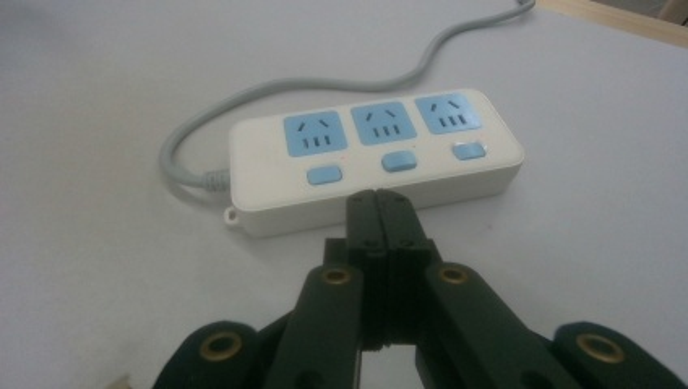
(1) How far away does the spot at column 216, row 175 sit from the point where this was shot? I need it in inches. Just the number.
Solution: 7.9
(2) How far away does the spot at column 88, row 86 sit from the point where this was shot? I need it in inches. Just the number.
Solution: 11.0
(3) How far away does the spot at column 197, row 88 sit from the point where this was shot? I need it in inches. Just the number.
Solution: 11.0
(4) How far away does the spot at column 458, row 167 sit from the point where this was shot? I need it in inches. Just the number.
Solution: 7.6
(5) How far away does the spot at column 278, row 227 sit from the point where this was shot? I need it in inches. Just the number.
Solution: 7.6
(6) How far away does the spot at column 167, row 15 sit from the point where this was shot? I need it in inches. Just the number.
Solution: 13.5
